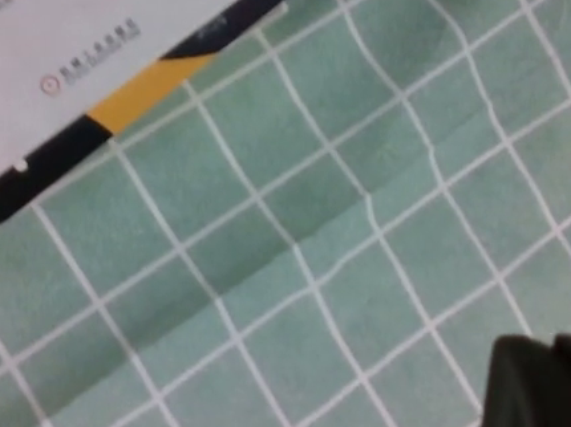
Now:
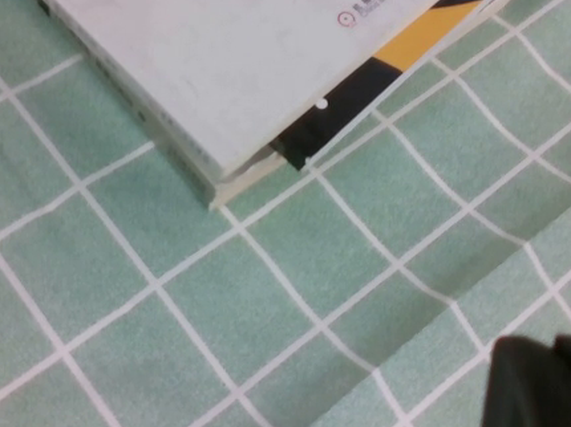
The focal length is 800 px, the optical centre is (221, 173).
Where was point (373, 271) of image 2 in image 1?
[73, 309]
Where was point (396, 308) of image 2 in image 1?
[87, 347]
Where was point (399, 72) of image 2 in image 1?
[109, 134]
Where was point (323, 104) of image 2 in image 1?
[22, 166]
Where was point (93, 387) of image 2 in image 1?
out of view
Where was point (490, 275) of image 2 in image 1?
[183, 319]
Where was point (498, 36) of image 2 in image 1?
[253, 57]
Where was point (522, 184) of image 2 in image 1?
[239, 225]
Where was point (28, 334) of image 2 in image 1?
out of view
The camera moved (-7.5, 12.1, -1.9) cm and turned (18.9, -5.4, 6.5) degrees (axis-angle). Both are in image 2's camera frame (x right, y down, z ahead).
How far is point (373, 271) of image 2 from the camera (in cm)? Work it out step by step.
In image 1: (73, 309)
Lens distortion: small
Without the rotation = (73, 309) rotated by (-18.9, 5.4, -6.5) degrees = (171, 618)
Shift in y = 618 - 271 = 347 px
Pixels from centre = 618 - 173 = 445 px
Depth = (focal length * move down - pixels from centre * move ahead) / shift = (800 * 12.1 - 445 * (-1.9)) / 347 = (9680 - (-845.5)) / 347 = 10525.5 / 347 = 30.3 cm
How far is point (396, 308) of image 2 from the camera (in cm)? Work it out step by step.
In image 1: (87, 347)
Lens distortion: small
Without the rotation = (87, 347) rotated by (-18.9, 5.4, -6.5) degrees = (190, 665)
Shift in y = 665 - 308 = 357 px
Pixels from centre = 665 - 173 = 492 px
Depth = (focal length * move down - pixels from centre * move ahead) / shift = (800 * 12.1 - 492 * (-1.9)) / 357 = (9680 - (-934.8)) / 357 = 10614.8 / 357 = 29.7 cm
